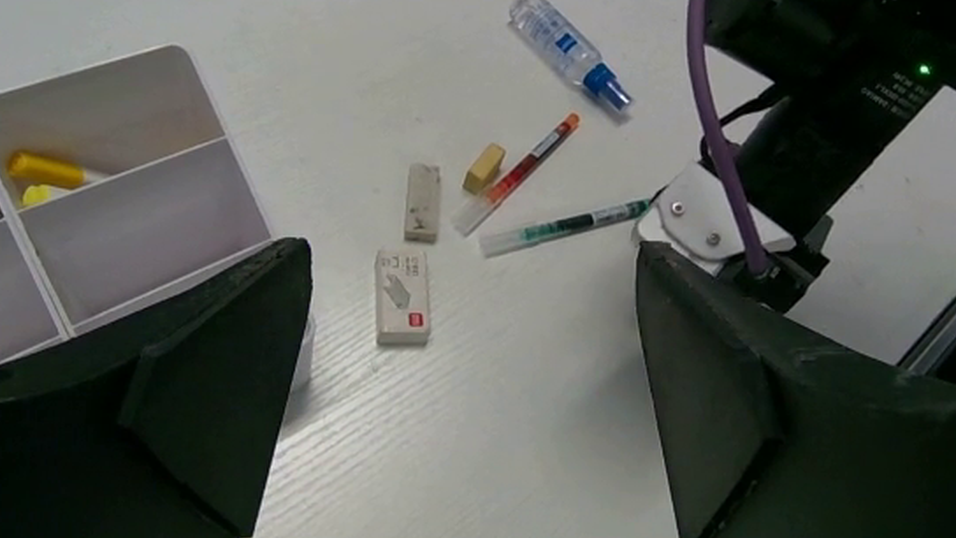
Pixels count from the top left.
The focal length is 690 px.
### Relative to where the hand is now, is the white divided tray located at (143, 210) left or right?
To reach the white divided tray, the hand has to go left.

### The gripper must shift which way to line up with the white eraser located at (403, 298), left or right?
To line up with the white eraser located at (403, 298), the gripper must shift left.

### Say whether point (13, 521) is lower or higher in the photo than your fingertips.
Point (13, 521) is lower in the photo.

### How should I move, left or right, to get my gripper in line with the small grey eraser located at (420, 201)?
From the hand's current position, the small grey eraser located at (420, 201) is to the left.

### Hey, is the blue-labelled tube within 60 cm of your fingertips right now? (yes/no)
Yes.

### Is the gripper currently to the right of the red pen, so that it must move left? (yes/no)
No.

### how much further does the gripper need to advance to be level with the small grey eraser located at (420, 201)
The remaining forward travel before the fingers are even with the small grey eraser located at (420, 201) is 19.8 cm.

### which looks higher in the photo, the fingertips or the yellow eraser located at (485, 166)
The yellow eraser located at (485, 166) is higher in the photo.

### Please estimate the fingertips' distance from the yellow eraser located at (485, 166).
The yellow eraser located at (485, 166) lies roughly 32.7 cm from the fingertips.

